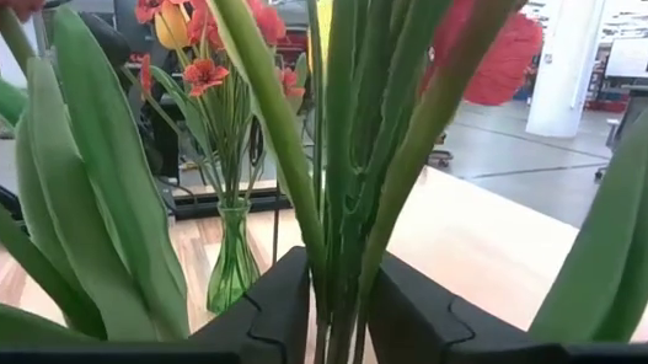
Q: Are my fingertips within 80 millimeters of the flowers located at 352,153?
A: Yes.
